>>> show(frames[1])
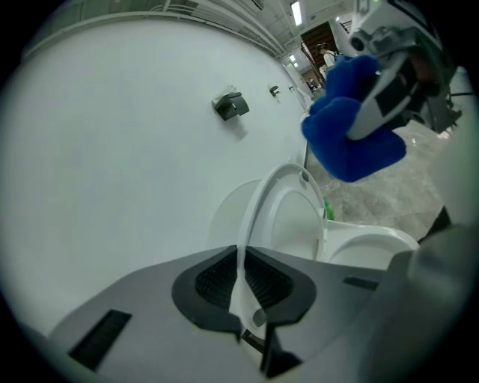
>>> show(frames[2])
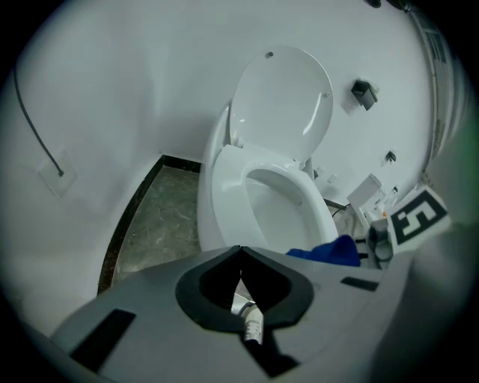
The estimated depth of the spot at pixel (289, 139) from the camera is 370mm.
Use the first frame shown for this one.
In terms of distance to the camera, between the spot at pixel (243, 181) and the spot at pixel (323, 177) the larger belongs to the spot at pixel (323, 177).
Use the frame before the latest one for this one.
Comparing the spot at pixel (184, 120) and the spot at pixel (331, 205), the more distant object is the spot at pixel (331, 205).
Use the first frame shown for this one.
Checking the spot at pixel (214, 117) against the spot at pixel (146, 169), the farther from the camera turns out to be the spot at pixel (214, 117).
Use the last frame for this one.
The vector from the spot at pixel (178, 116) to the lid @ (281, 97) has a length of 529mm.
